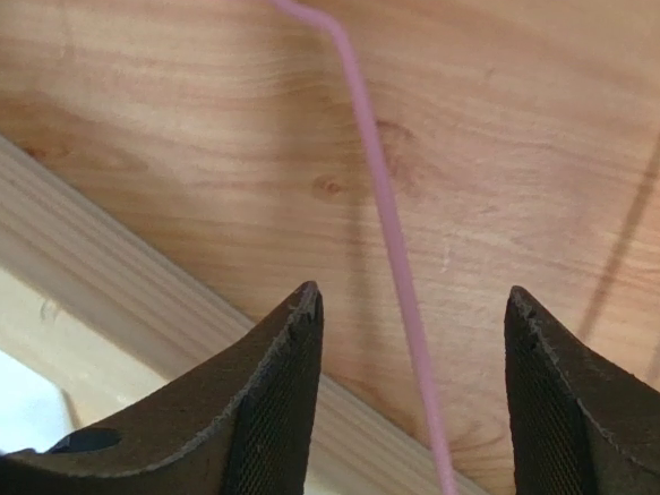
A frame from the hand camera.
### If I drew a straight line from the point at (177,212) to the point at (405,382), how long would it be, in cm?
About 8.3 cm

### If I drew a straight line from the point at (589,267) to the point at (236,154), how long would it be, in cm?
About 10.7 cm

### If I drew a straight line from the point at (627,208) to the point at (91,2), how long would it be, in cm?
About 15.4 cm

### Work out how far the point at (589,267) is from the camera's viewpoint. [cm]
About 21.3 cm

